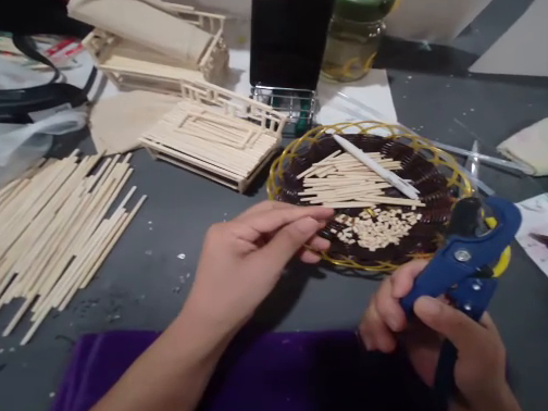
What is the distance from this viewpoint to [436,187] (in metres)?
0.371

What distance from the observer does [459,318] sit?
0.711 feet

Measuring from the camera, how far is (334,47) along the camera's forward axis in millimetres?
382

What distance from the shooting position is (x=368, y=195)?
0.368 metres

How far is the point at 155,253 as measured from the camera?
0.367 metres

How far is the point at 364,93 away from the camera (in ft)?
1.452

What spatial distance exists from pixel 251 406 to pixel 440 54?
24.73 inches

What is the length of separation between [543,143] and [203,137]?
43.9cm

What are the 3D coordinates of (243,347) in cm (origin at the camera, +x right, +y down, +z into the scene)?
(-2.3, 15.7, 32.0)

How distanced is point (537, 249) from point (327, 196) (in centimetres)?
25.9

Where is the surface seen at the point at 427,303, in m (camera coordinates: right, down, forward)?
(0.101, 0.084, 0.225)

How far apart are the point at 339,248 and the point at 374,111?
24.7 centimetres

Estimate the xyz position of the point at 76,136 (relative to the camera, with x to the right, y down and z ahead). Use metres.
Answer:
(-0.226, -0.108, 0.420)

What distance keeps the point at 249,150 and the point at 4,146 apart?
0.228m

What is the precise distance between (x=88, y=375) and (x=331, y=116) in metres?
0.404

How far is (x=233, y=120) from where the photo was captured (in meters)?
0.361

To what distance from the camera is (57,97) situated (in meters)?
0.377

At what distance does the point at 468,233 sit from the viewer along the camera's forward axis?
0.230 metres
